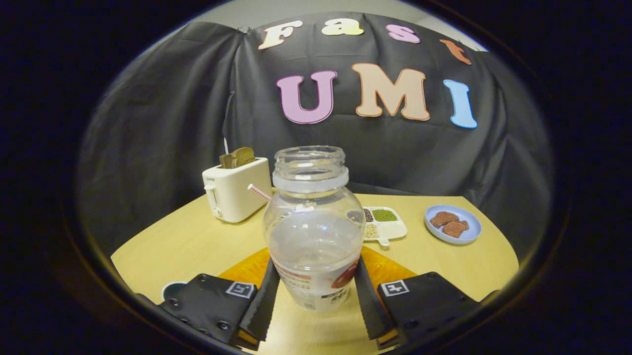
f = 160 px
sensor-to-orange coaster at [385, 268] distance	9.4 cm.
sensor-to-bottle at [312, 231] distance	8.2 cm.
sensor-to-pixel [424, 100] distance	50.4 cm.
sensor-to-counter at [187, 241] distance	29.3 cm.
